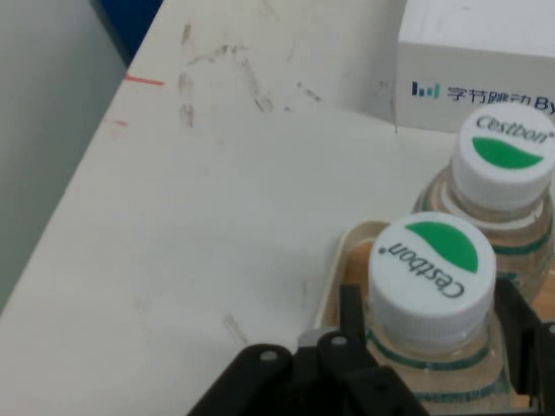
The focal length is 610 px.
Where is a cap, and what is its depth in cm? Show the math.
Pixel: (507, 147)
Opposite edges: (488, 207), (521, 104)
Span in pixels = sqrt((521 - 488)^2 + (207 - 104)^2) = 108 px
Physical span ≈ 3.9 cm
Depth = focal length * physical span / span in pixels = 610 * 3.9 / 108 = 22.0 cm
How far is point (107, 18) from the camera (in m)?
0.694
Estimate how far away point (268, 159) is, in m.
0.436
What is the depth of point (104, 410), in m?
0.366
